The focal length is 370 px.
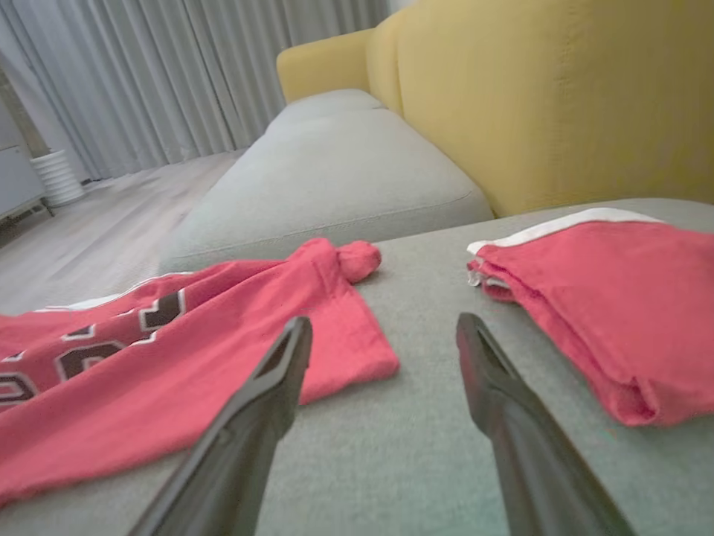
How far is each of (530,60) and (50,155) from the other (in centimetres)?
337.7

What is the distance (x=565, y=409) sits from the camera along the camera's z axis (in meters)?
0.17

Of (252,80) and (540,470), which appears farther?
(252,80)

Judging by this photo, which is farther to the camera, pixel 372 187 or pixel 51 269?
pixel 51 269

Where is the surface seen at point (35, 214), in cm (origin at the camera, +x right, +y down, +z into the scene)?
(-236.2, -38.9, 279.5)

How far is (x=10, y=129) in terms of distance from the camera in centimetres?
280.1

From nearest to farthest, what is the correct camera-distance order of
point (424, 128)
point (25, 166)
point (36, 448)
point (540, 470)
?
1. point (540, 470)
2. point (36, 448)
3. point (424, 128)
4. point (25, 166)

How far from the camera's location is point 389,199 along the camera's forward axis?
57.7 cm

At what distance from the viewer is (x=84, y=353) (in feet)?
0.81

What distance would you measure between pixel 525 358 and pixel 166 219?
2117mm

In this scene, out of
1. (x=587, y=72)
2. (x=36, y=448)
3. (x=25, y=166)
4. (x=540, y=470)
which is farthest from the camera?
(x=25, y=166)

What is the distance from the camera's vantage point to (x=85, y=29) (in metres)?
3.05

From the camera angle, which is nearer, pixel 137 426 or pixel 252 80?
pixel 137 426

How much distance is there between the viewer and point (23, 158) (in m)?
2.46

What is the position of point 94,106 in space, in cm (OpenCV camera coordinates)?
(-223.6, -137.2, 330.3)

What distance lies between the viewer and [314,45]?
2615 mm

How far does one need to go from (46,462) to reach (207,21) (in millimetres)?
3683

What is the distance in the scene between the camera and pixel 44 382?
0.24 m

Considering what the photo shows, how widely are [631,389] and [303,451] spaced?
0.15 m

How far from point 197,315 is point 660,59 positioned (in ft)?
1.84

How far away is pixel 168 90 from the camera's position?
10.780 feet

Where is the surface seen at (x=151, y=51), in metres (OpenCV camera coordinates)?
(-1.664, -1.749, 3.150)

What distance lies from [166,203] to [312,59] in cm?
135.0
